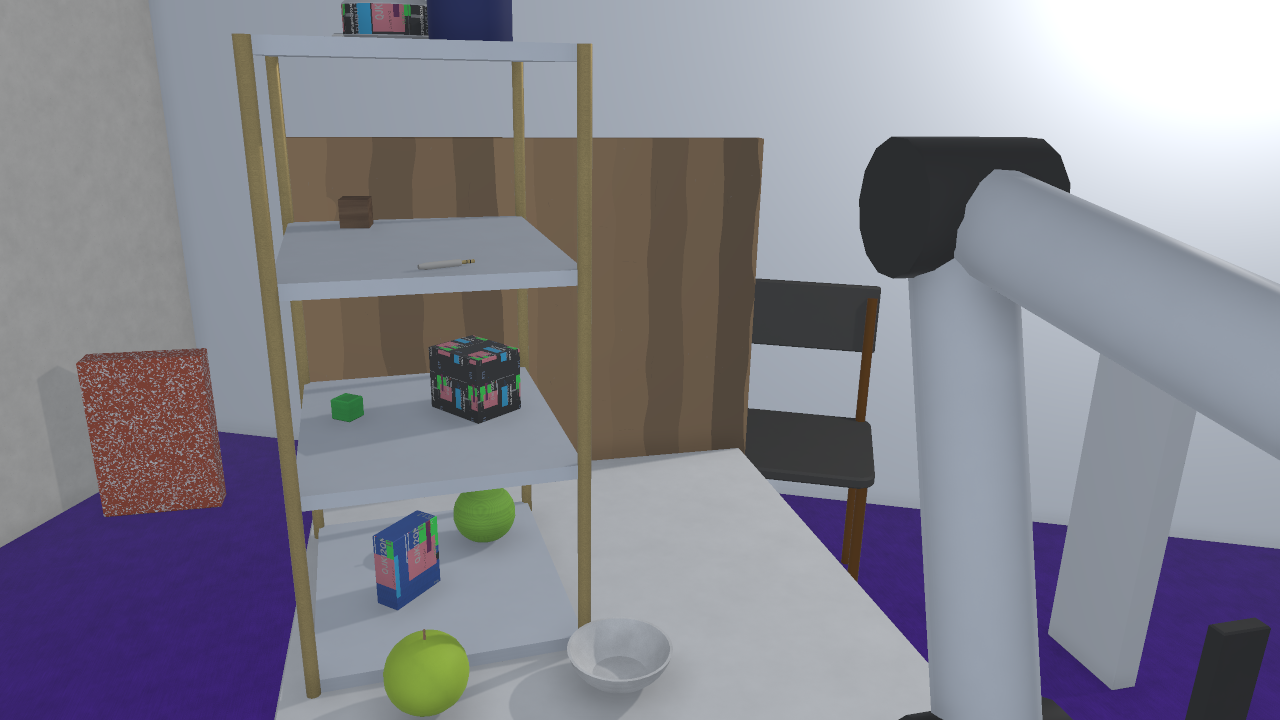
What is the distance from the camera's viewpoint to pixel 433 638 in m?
0.836

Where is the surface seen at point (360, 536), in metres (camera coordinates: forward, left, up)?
(1.128, 0.350, -0.221)

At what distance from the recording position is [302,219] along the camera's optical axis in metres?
1.183

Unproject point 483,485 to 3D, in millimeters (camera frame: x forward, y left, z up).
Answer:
(856, 149, -119)

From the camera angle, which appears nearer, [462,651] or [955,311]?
[955,311]

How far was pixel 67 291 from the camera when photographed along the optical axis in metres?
2.862

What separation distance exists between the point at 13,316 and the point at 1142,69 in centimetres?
335.2

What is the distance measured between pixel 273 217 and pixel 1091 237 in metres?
3.201

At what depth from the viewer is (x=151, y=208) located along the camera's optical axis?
318.7cm

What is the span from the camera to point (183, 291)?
3381 mm

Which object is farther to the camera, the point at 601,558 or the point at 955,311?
the point at 601,558

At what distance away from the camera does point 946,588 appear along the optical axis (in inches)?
22.90

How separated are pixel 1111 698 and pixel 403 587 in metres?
1.891

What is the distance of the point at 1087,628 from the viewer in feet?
7.334

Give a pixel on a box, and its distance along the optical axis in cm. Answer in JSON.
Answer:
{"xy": [406, 559], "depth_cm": 97.4}

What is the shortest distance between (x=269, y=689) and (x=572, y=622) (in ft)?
4.876

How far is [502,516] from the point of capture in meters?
1.094

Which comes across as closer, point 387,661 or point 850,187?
point 387,661
